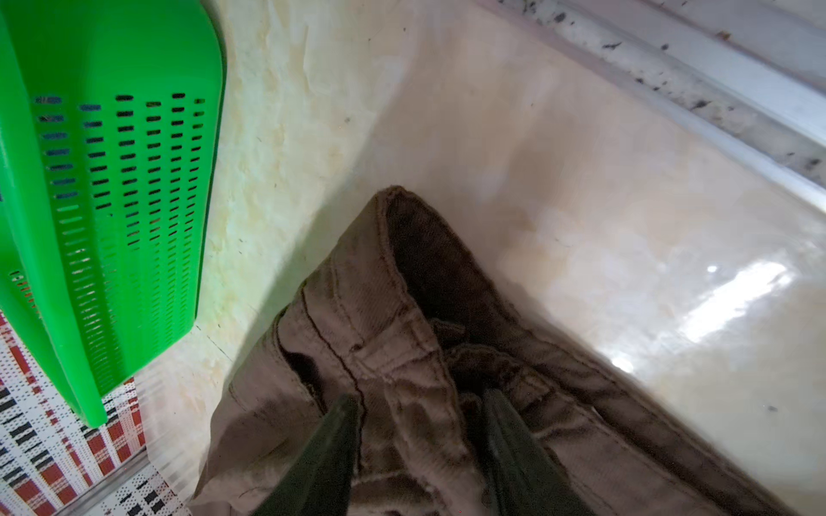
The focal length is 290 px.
How far is the green basket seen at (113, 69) from the tool's pointing line, up or down, in the wrist camera image? A rough figure will do.
10 cm up
gripper pushed 5 cm where it points... still short of the green basket? (Y/N)
Y
I need to line up with the green basket. How far sideways? A rough figure will do.
13 cm to the left
